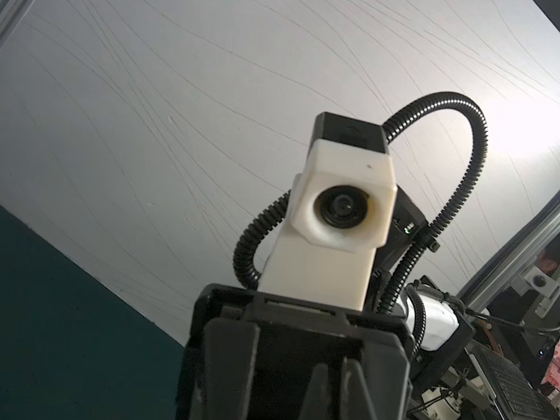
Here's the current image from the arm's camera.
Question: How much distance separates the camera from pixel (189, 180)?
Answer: Approximately 74.7cm

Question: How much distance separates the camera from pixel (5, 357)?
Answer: Approximately 54.5cm

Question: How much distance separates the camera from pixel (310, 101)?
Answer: Approximately 68.4cm

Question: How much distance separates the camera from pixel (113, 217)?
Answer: Approximately 78.1cm

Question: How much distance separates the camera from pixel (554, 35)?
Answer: Approximately 60.2cm

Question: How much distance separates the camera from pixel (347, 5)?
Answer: Approximately 63.5cm

